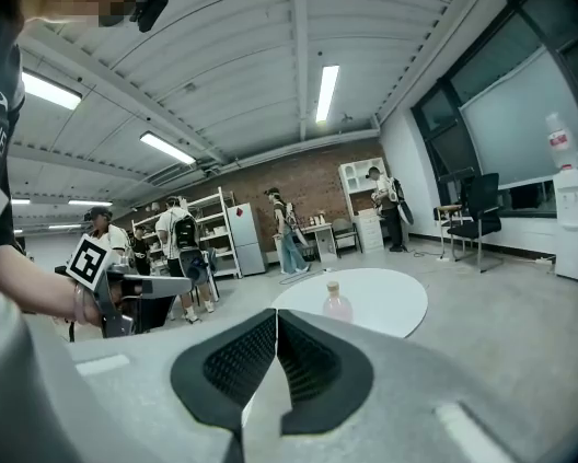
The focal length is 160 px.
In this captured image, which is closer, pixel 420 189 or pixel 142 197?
pixel 420 189

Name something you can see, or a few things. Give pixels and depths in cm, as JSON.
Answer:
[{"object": "table", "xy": [385, 294], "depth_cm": 44.3}]

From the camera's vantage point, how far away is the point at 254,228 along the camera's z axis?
3243mm

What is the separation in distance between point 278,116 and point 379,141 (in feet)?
8.396

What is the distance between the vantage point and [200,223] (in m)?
3.661

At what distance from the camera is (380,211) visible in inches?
111.53

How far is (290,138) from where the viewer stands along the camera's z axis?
3.580 m

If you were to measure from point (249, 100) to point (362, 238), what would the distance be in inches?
120.73

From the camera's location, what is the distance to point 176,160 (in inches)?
117.35

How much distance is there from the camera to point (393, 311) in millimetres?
357

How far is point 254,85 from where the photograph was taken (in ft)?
5.843

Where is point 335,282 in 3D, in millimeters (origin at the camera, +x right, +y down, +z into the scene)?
(114, 125, 387)

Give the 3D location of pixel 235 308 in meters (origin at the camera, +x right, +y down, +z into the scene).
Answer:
(-0.691, 1.014, 1.998)

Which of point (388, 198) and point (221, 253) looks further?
point (221, 253)

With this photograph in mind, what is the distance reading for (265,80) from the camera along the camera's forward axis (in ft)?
5.677

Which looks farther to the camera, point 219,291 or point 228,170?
point 228,170

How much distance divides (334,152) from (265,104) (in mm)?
2007

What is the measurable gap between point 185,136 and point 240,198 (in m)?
1.887
